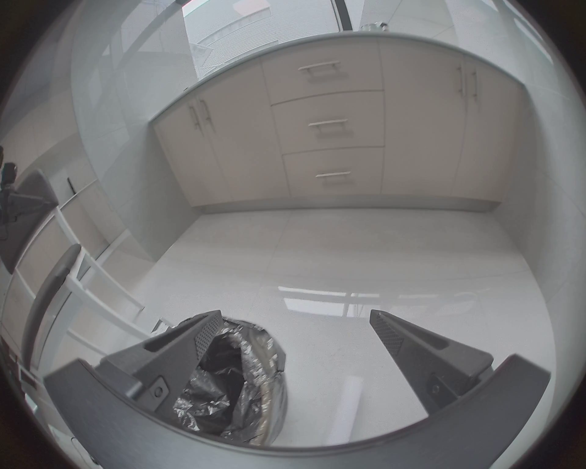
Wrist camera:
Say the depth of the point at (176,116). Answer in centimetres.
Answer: Approximately 61.6 centimetres.
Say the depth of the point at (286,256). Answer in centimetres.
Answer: Approximately 65.9 centimetres.
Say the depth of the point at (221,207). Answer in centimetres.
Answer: Approximately 105.2 centimetres.
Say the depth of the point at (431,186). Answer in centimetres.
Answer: Approximately 56.5 centimetres.
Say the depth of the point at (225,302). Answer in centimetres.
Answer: Approximately 53.2 centimetres.
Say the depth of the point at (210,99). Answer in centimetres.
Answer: Approximately 55.1 centimetres.
